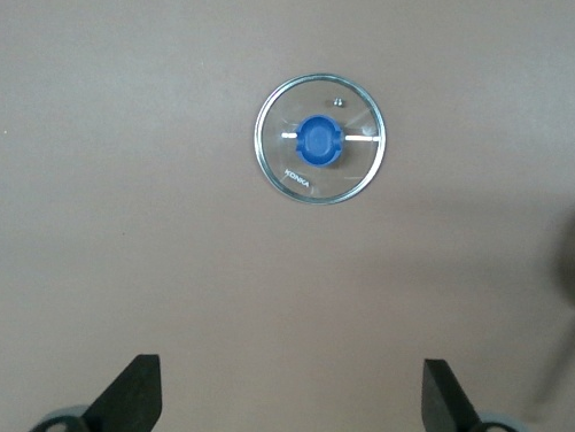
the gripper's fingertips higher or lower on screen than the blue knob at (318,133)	lower
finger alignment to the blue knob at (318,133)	0.7 cm to the right, then 12.8 cm up
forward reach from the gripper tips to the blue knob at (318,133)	38.4 cm
